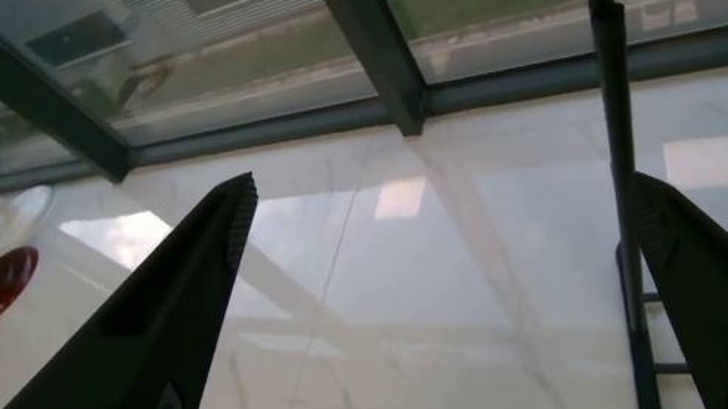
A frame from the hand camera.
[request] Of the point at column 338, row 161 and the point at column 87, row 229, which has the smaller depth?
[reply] Pretty sure it's the point at column 338, row 161.
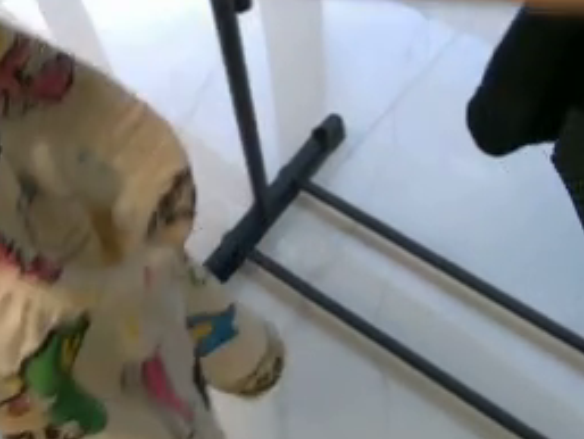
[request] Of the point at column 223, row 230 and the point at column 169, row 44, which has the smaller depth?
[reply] Pretty sure it's the point at column 223, row 230.
